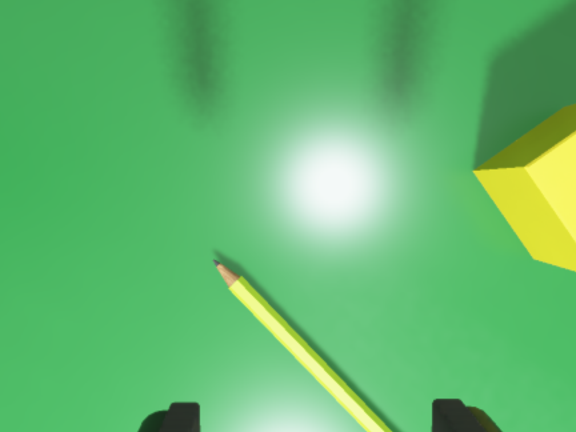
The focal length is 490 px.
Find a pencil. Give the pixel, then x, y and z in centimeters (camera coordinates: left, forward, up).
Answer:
[319, 370], at (-1.3, 20.6, -6.5)

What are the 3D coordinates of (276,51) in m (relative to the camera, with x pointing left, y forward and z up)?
(0.005, 0.205, 0.069)

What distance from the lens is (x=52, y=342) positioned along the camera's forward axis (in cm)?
21.2

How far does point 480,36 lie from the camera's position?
0.673ft

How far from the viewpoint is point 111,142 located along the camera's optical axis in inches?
8.14

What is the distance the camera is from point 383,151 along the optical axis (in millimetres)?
208

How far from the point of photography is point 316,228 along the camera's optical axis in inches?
8.25

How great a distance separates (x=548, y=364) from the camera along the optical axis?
0.702ft

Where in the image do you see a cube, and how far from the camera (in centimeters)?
(563, 187), 16.3 centimeters

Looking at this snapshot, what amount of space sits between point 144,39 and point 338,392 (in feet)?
0.557

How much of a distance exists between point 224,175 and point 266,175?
18 millimetres

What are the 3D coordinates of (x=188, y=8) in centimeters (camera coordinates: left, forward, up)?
(4.2, 20.3, 8.7)

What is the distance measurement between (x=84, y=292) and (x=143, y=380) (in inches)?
1.82

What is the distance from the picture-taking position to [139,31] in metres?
0.204

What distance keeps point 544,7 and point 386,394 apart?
0.578 feet

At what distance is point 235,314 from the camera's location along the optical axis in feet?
0.695
